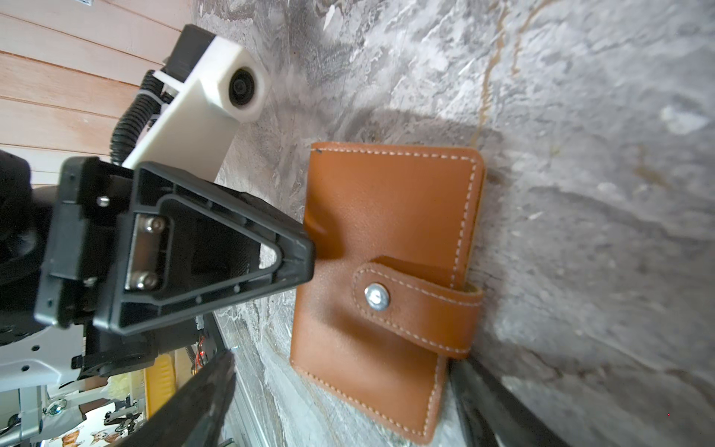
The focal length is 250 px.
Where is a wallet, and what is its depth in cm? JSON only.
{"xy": [388, 303], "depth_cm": 8.7}
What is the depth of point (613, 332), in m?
0.065
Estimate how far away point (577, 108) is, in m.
0.069
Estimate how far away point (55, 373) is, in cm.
27.3
